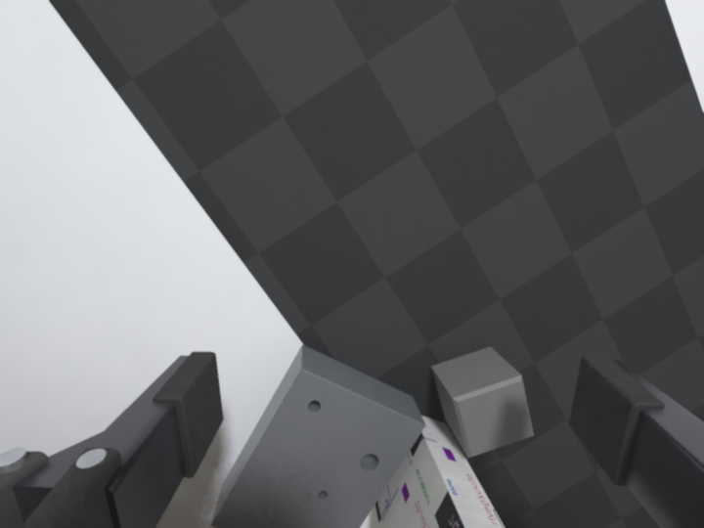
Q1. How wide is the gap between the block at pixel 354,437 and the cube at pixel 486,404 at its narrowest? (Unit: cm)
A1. 1.2 cm

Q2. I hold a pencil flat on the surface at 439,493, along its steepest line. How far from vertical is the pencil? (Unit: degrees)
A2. 0°

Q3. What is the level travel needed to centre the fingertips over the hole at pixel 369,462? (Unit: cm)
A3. 5.7 cm

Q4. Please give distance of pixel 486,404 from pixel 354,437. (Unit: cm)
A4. 5.5 cm

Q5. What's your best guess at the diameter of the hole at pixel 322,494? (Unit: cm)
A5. 0.4 cm

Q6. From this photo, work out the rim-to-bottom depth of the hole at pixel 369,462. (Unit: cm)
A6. 0.5 cm

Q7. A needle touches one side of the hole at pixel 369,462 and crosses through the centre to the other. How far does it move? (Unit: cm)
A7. 0.8 cm

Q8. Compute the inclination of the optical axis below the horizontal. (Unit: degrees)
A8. 76°

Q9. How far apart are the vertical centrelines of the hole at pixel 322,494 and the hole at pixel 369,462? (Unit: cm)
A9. 2.4 cm

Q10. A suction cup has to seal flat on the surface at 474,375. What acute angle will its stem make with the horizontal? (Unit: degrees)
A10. 0°

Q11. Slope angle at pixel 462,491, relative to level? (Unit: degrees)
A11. 90°

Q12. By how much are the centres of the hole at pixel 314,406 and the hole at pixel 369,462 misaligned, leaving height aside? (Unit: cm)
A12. 3.6 cm

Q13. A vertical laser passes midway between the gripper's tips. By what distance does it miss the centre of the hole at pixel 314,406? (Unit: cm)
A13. 3.7 cm

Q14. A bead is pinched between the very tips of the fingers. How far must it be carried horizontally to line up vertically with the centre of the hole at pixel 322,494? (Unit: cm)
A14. 7.4 cm

